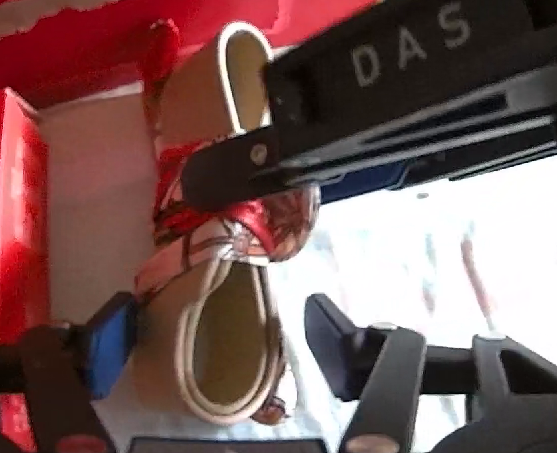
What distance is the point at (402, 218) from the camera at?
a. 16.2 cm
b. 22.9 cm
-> b
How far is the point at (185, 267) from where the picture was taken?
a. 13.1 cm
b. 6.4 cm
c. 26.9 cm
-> a
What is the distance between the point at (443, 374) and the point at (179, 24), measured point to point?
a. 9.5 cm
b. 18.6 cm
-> b
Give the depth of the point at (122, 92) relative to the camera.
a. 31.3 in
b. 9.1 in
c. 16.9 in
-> b
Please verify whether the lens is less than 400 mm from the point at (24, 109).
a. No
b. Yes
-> b
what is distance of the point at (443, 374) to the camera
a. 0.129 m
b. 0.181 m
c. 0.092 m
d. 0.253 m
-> c
